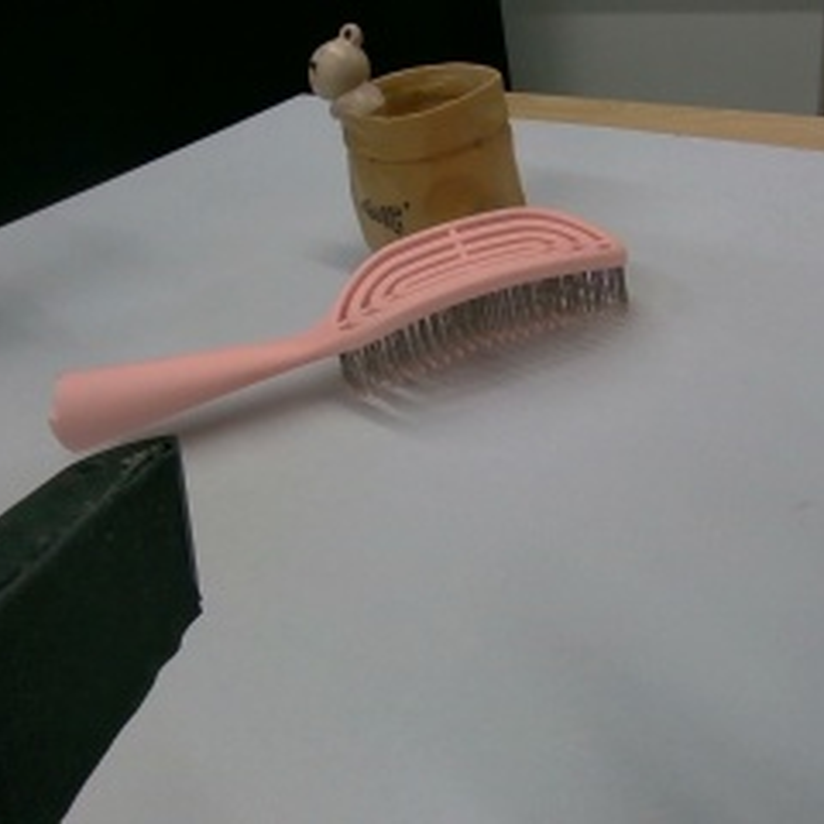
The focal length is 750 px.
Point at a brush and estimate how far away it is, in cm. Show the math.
Pixel: (478, 283)
Edge pixels: (53, 430), (611, 238)
Span in the image = √((611 − 53)² + (430 − 238)²) = 590 px
Real span ≈ 21.5 cm
Depth = focal length × real span ÷ span in the image = 750 × 21.5 ÷ 590 = 27.3 cm
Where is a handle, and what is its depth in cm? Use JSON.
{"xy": [111, 399], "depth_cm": 26.8}
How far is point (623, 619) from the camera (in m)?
0.19
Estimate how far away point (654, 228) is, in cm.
34.7
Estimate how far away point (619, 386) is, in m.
0.26
